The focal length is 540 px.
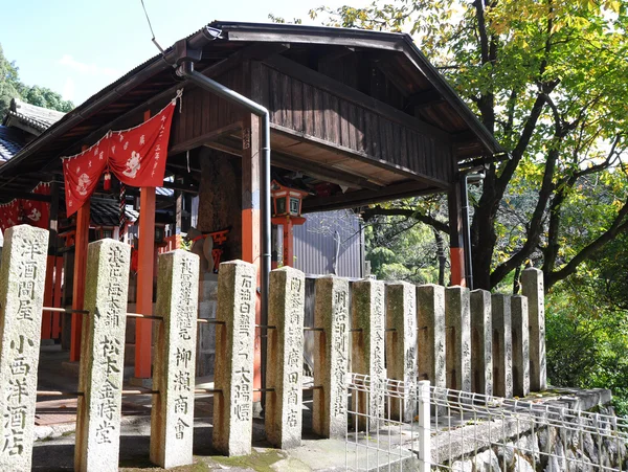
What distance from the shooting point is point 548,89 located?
12.4 m

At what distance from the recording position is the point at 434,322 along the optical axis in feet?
21.8

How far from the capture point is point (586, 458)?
24.2 ft

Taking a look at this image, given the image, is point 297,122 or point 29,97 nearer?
point 297,122

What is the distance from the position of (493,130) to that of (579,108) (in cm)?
187

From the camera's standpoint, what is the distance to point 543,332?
870cm

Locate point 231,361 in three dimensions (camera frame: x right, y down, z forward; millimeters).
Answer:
(-697, 1066, 4617)

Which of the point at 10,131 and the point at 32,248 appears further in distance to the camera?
the point at 10,131

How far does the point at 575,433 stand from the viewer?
301 inches

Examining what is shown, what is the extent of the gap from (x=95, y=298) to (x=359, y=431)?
3.22 m

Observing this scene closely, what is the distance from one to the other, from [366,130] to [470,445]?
199 inches

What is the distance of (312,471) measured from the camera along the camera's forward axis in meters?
4.36

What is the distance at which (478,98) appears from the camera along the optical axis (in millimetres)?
12961

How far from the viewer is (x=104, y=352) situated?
3.86 m

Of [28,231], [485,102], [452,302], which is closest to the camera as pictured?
[28,231]

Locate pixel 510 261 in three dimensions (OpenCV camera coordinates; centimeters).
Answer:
(451, 58, 1252)

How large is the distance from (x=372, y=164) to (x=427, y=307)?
3.21 meters

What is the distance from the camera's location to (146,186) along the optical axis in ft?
27.6

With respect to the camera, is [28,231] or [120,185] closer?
[28,231]

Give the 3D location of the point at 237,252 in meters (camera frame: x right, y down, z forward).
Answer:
(-1.46, 0.32, 10.30)

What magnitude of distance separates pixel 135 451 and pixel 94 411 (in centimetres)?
93

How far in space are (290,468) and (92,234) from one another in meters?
13.5

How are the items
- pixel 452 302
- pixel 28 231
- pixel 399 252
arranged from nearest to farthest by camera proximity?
pixel 28 231 < pixel 452 302 < pixel 399 252
